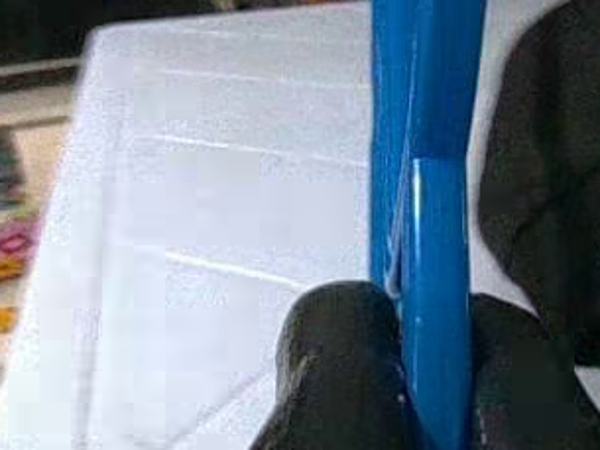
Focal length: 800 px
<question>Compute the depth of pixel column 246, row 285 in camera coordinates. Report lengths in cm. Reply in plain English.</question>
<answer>The camera sees pixel column 246, row 285 at a depth of 30.7 centimetres.</answer>
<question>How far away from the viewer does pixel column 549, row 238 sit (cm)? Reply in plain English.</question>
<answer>From the viewpoint of this photo, pixel column 549, row 238 is 21.9 centimetres away.</answer>
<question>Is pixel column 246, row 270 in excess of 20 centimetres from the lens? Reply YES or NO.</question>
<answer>YES</answer>
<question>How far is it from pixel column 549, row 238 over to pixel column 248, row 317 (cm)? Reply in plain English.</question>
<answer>distance from pixel column 549, row 238 to pixel column 248, row 317 is roughly 11.5 centimetres</answer>
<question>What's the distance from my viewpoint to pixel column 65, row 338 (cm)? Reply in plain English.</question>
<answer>The camera is separated from pixel column 65, row 338 by 28.5 centimetres.</answer>
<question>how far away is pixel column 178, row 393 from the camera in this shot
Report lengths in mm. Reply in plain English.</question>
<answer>Pixel column 178, row 393 lies at roughly 252 millimetres from the camera.</answer>
